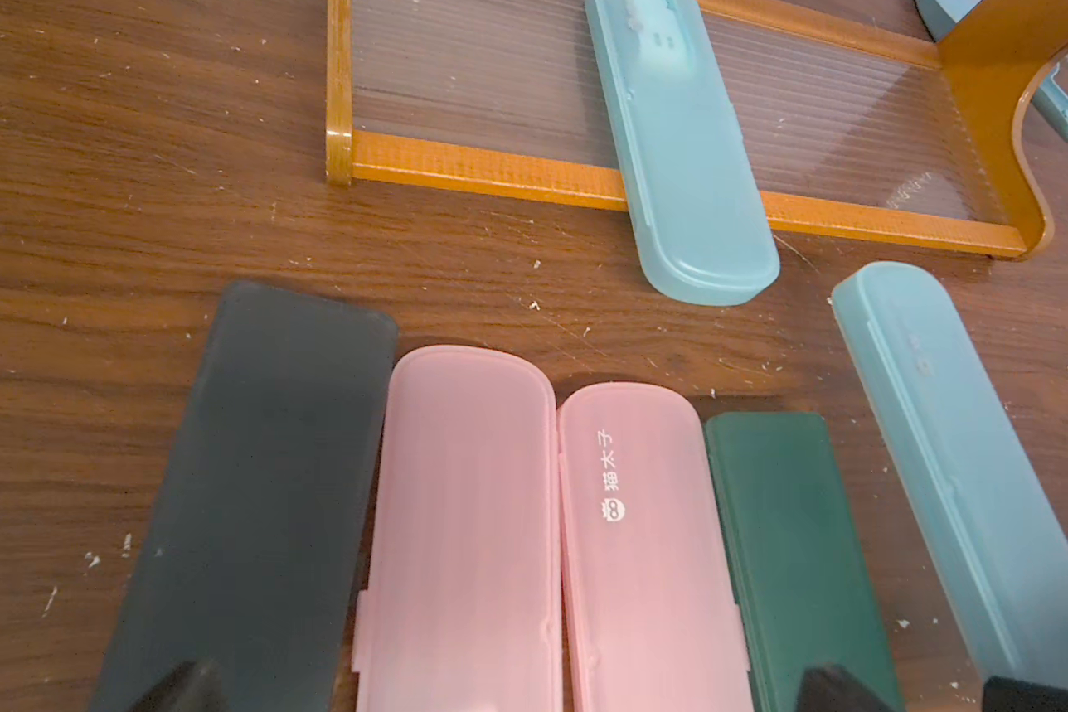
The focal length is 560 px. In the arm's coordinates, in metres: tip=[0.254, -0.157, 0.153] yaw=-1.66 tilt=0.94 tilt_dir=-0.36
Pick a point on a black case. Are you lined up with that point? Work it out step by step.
Black case: at (242, 581)
Going straight down, the gripper lands at: (412, 649)
Gap right in the picture ≈ -0.058 m
Gap up in the picture ≈ 0.020 m
Picture right, in the arm's axes = (cos(yaw), sin(yaw)) = (cos(-1.66), sin(-1.66)) = (-0.089, -0.996)
Picture up, in the arm's axes = (-sin(yaw), cos(yaw)) = (0.996, -0.089)
Move = gap right × picture right + gap up × picture up = -0.058 × (-0.089, -0.996) + 0.020 × (0.996, -0.089) = (0.025, 0.056) m
Target = tip + move = (0.254, -0.157) + (0.025, 0.056) = (0.279, -0.101) m
Distance to move = √(0.025² + 0.056²) = 0.061 m
Lined up (within 0.02 m)? 0.061 ≥ 0.02, so no
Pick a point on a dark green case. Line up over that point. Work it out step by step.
Dark green case: at (801, 581)
Going straight down, the gripper lands at: (412, 649)
Gap right in the picture ≈ 0.172 m
Gap up in the picture ≈ 0.023 m
Picture right, in the arm's axes = (cos(yaw), sin(yaw)) = (cos(-1.66), sin(-1.66)) = (-0.089, -0.996)
Picture up, in the arm's axes = (-sin(yaw), cos(yaw)) = (0.996, -0.089)
Move = gap right × picture right + gap up × picture up = 0.172 × (-0.089, -0.996) + 0.023 × (0.996, -0.089) = (0.008, -0.173) m
Target = tip + move = (0.254, -0.157) + (0.008, -0.173) = (0.262, -0.330) m
Distance to move = √(0.008² + (-0.173)²) = 0.173 m
Lined up before moving (within 0.02 m)? 0.173 ≥ 0.02, so no
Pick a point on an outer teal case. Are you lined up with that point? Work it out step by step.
Outer teal case: at (1033, 626)
Going straight down, the gripper lands at: (412, 649)
Gap right in the picture ≈ 0.246 m
Gap up in the picture ≈ 0.006 m
Picture right, in the arm's axes = (cos(yaw), sin(yaw)) = (cos(-1.66), sin(-1.66)) = (-0.089, -0.996)
Picture up, in the arm's axes = (-sin(yaw), cos(yaw)) = (0.996, -0.089)
Move = gap right × picture right + gap up × picture up = 0.246 × (-0.089, -0.996) + 0.006 × (0.996, -0.089) = (-0.016, -0.246) m
Target = tip + move = (0.254, -0.157) + (-0.016, -0.246) = (0.238, -0.403) m
Distance to move = √((-0.016)² + (-0.246)²) = 0.247 m
Lined up (within 0.02 m)? 0.247 ≥ 0.02, so no
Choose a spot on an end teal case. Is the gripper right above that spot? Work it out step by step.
End teal case: at (701, 229)
Going straight down, the gripper lands at: (412, 649)
Gap right in the picture ≈ 0.129 m
Gap up in the picture ≈ 0.181 m
Picture right, in the arm's axes = (cos(yaw), sin(yaw)) = (cos(-1.66), sin(-1.66)) = (-0.089, -0.996)
Picture up, in the arm's axes = (-sin(yaw), cos(yaw)) = (0.996, -0.089)
Move = gap right × picture right + gap up × picture up = 0.129 × (-0.089, -0.996) + 0.181 × (0.996, -0.089) = (0.169, -0.145) m
Target = tip + move = (0.254, -0.157) + (0.169, -0.145) = (0.423, -0.302) m
Distance to move = √(0.169² + (-0.145)²) = 0.223 m
Lined up (within 0.02 m)? 0.223 ≥ 0.02, so no
